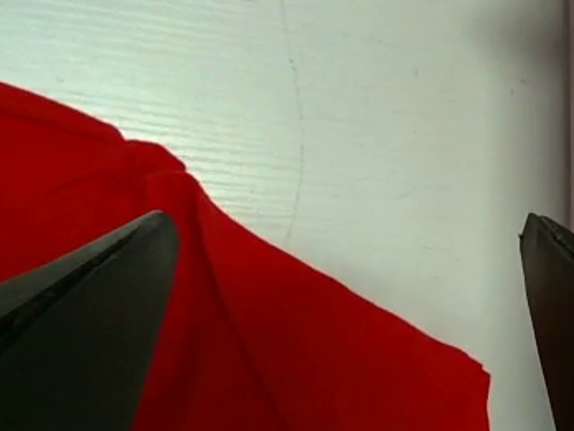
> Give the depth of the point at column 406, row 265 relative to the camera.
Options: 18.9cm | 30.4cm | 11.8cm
30.4cm
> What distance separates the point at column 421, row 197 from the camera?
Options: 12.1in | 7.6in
12.1in
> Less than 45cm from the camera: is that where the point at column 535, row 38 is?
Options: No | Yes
Yes
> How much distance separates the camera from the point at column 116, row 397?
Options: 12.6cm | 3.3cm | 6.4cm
12.6cm
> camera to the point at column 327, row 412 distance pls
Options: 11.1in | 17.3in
11.1in
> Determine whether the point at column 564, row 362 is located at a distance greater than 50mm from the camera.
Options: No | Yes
Yes
